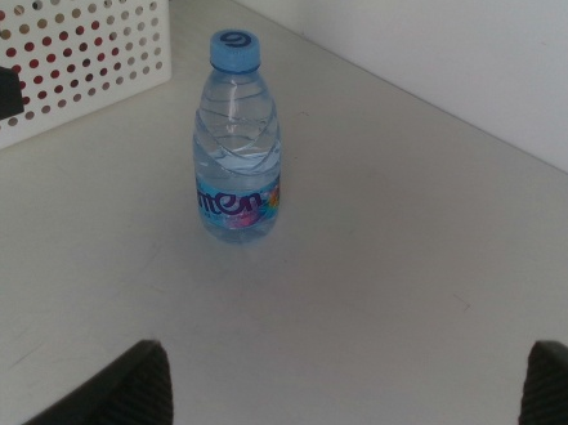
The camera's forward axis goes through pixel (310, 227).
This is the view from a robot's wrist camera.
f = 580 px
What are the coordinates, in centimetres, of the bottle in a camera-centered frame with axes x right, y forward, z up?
(-4.9, 40.3, 6.1)
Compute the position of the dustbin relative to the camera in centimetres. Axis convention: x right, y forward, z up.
(-21.7, 52.3, 14.6)
